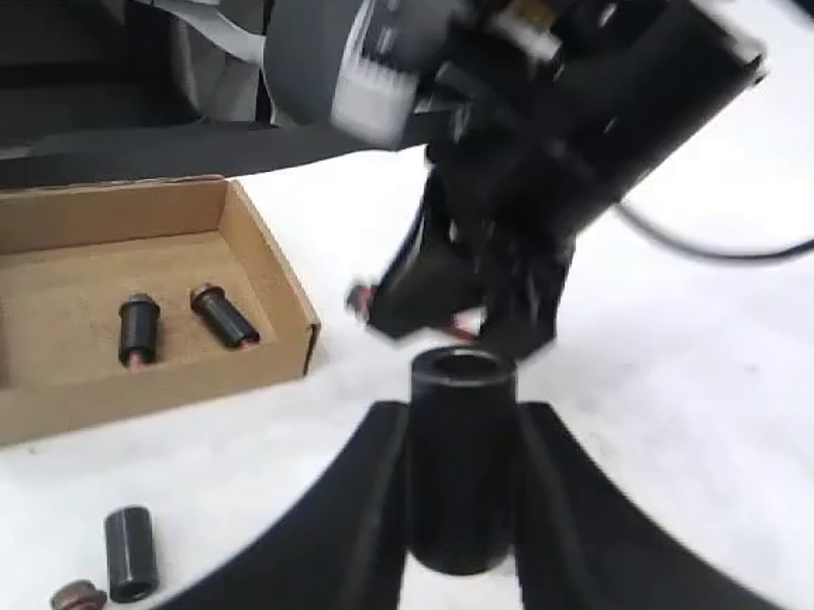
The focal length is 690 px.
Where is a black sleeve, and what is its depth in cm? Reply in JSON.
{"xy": [462, 458], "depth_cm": 10.2}
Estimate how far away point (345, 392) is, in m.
0.386
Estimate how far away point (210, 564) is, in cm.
29.3
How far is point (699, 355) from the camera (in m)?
0.486
